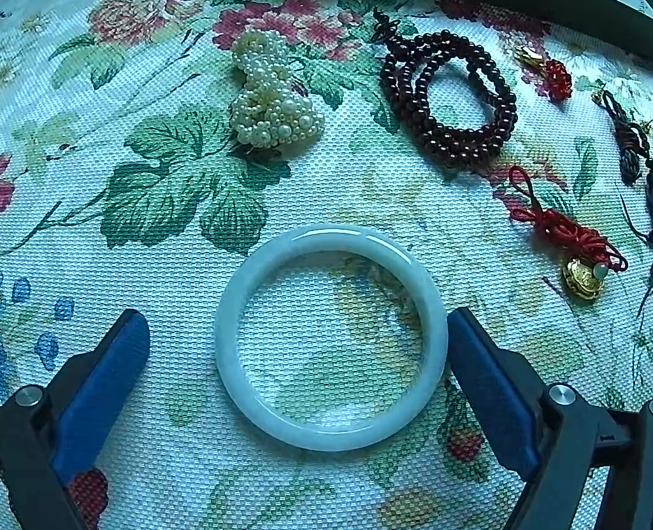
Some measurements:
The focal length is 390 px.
1. Give an estimate of the distance between point (368,179) and point (20,369). Use cm. Digits only.
14.6
2. Give an estimate of the distance between point (196,348) and point (203,197). Use cm. Digits only.
5.3
3. Give an estimate of the distance between point (328,461) and point (185,292). Use cm. Digits only.
6.9
4. Check whether point (328,461) lies at a greater depth than point (368,179). Answer yes or no.
No
